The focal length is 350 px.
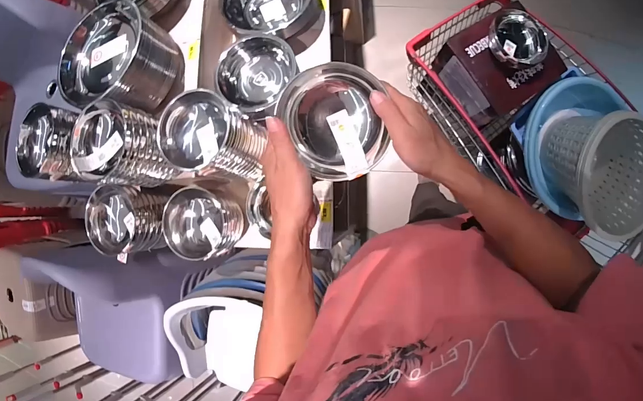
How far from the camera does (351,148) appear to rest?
0.412 m

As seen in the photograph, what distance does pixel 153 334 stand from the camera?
2.495 feet

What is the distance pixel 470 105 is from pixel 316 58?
0.412m

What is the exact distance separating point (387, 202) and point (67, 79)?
123.7cm

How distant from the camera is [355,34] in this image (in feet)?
4.381

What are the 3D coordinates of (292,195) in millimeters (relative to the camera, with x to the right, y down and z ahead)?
(-30, -5, 359)

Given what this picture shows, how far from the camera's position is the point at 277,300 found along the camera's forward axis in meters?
0.383

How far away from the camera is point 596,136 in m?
0.463

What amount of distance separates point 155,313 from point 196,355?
150mm

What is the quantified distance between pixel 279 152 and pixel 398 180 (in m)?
1.161

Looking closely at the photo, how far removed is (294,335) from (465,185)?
256 mm

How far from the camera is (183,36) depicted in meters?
0.579

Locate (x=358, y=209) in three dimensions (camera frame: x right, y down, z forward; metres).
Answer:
(0.150, 0.034, 1.403)

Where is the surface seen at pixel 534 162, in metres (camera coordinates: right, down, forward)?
(0.452, -0.085, 0.645)

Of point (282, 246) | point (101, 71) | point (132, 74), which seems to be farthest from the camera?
point (101, 71)

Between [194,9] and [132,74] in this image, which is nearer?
[132,74]

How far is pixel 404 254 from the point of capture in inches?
15.80

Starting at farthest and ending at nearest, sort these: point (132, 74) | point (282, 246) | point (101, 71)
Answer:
point (101, 71), point (132, 74), point (282, 246)

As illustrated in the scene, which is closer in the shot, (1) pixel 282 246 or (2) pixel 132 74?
(1) pixel 282 246

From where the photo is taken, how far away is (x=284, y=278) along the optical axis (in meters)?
0.379

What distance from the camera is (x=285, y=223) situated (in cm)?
36.5

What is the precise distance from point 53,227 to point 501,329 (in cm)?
149.1
